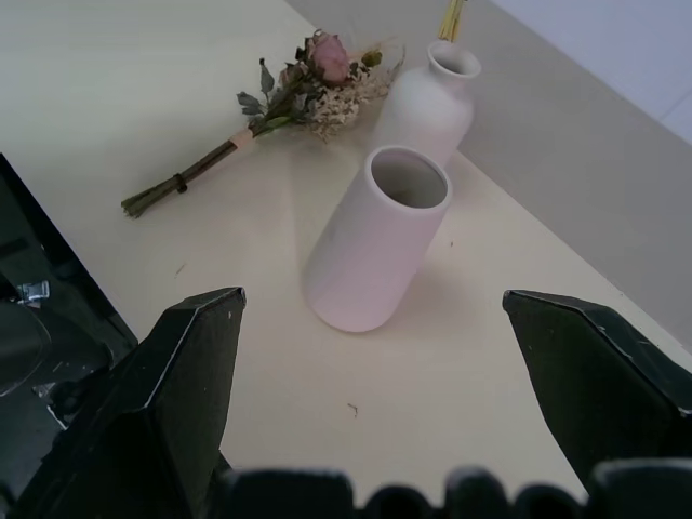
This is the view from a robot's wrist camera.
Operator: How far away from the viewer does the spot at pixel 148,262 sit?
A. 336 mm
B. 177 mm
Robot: A
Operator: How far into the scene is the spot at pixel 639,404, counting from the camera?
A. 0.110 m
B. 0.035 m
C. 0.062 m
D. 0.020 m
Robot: C
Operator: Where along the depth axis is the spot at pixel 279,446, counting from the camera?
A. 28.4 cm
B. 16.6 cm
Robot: A
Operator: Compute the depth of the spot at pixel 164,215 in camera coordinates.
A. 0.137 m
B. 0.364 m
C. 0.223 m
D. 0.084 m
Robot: B
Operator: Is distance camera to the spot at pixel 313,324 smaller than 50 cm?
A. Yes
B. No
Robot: A
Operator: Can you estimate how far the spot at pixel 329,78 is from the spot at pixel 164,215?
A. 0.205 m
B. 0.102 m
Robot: A
